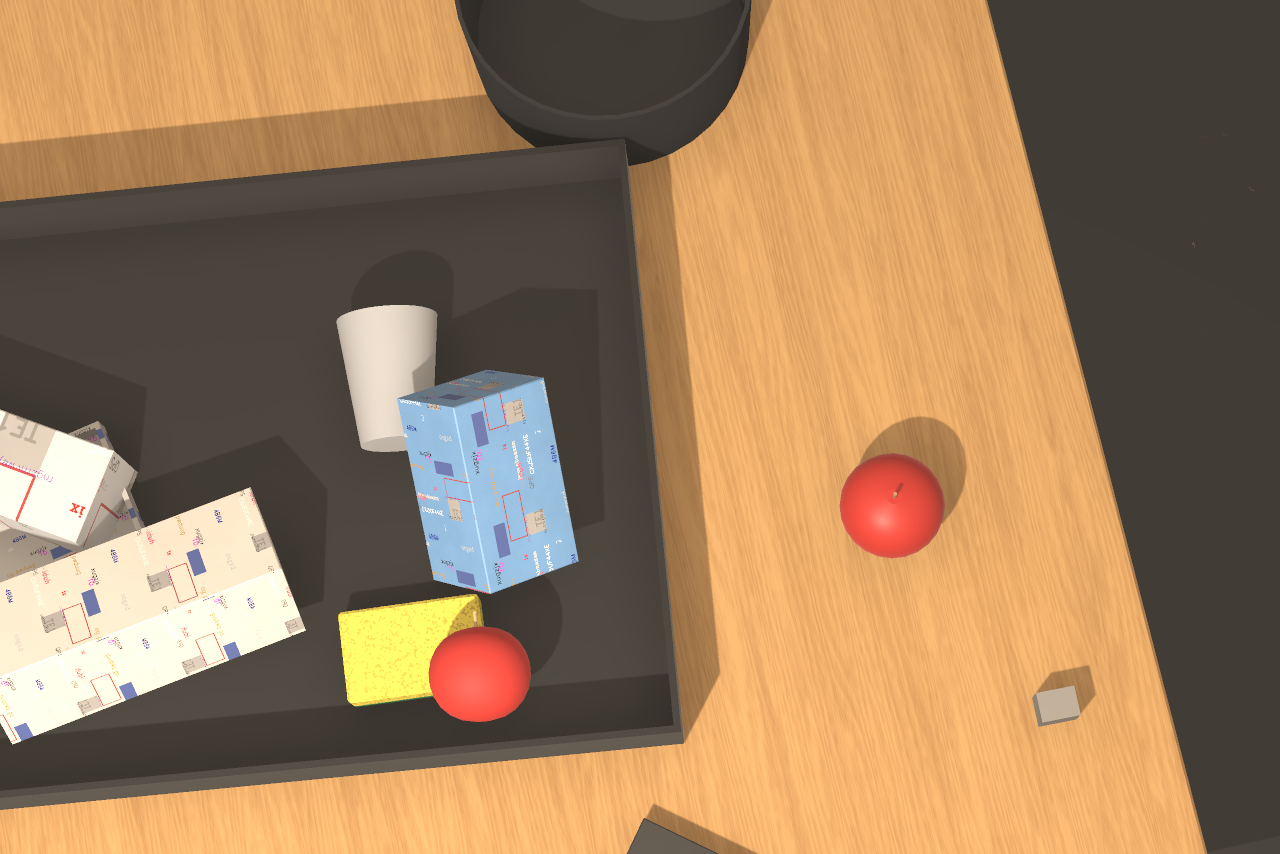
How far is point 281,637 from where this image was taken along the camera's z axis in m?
1.887

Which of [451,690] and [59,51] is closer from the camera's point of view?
[451,690]

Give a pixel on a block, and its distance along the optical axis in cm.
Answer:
[1056, 706], 187.7 cm

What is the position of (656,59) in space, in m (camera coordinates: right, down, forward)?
(0.012, -0.258, 2.005)

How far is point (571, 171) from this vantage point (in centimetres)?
196.5

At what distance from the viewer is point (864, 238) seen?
6.483ft

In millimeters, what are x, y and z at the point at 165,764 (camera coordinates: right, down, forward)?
(-318, 226, 1916)

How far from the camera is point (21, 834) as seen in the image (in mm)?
1913

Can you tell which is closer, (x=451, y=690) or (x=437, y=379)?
(x=451, y=690)

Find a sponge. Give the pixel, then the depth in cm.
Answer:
[399,646], 189.8 cm

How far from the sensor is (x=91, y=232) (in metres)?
1.996

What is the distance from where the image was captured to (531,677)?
191.8 centimetres

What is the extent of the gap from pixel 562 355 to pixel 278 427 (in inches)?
7.91

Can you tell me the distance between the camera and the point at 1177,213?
294.5cm

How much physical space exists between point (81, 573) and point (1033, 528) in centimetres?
63.3

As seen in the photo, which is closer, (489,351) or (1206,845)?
(489,351)

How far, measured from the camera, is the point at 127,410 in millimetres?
1968

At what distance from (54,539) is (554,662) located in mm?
344

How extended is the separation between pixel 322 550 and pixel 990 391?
46.7 centimetres
